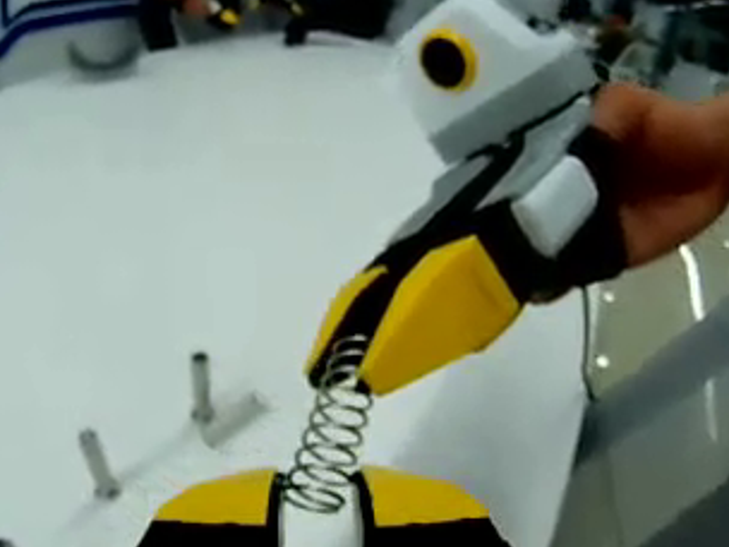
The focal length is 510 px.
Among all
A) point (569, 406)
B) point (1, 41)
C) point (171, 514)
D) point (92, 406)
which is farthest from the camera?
point (1, 41)

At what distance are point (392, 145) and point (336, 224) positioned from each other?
12.08 inches

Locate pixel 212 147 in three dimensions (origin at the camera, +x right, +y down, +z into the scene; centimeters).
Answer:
(-22.4, -18.6, 71.3)

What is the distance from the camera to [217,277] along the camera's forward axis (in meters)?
0.461

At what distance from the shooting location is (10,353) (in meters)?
0.328

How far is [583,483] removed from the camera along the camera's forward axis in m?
0.356

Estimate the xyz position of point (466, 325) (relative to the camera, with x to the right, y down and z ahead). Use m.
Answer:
(0.029, 0.015, 0.143)

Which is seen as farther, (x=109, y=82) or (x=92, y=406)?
(x=109, y=82)

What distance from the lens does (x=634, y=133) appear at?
19.1 cm

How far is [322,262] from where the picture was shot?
51.0cm

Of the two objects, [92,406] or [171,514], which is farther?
[92,406]

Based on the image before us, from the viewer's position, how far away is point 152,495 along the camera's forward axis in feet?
0.888

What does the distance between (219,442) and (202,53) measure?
1.233 meters

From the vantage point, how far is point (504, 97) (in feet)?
0.626

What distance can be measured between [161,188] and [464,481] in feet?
1.574

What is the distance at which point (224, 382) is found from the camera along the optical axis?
0.359m

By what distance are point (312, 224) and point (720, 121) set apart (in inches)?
17.29

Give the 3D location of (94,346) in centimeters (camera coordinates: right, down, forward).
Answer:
(-21.0, 6.1, 35.8)

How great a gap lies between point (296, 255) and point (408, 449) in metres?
0.245

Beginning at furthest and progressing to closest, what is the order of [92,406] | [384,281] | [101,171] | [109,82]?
[109,82], [101,171], [92,406], [384,281]

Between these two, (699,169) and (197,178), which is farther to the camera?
(197,178)

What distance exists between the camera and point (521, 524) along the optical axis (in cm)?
29.6

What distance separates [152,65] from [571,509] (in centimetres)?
122.5
